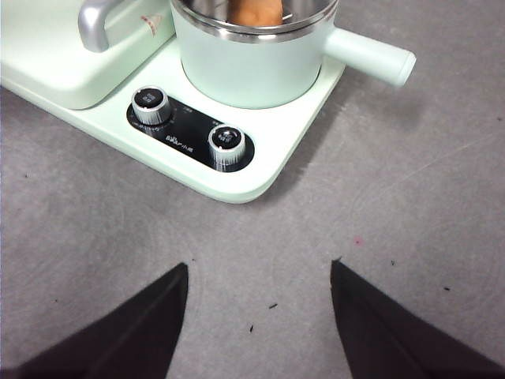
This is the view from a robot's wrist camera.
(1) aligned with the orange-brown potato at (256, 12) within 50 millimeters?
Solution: No.
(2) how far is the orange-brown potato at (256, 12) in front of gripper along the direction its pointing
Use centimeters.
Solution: 25 centimeters.
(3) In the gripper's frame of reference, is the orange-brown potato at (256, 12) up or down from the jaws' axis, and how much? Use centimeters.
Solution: Up by 10 centimeters.
